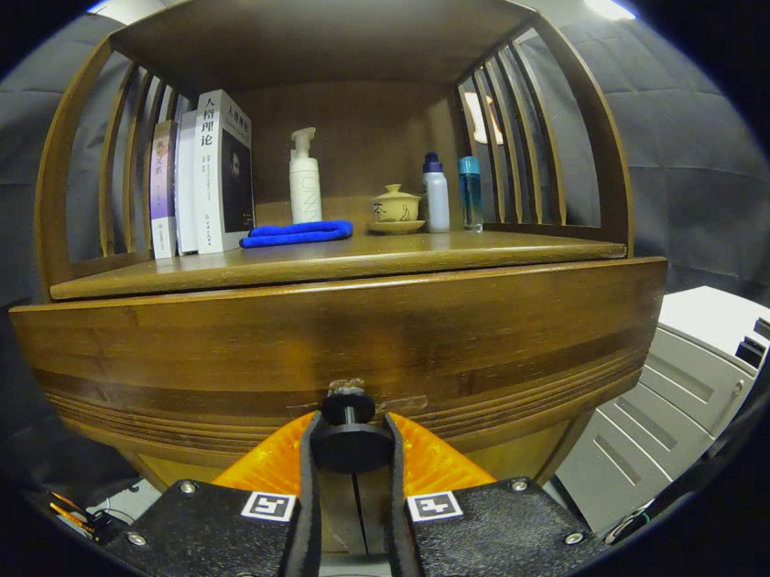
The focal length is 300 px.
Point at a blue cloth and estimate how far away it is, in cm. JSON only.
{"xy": [296, 233], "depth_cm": 36.5}
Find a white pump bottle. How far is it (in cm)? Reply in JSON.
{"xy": [305, 178], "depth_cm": 38.9}
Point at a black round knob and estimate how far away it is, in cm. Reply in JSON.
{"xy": [349, 432], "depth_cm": 11.7}
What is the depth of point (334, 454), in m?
0.12
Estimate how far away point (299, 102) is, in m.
0.45
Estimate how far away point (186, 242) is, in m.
0.35
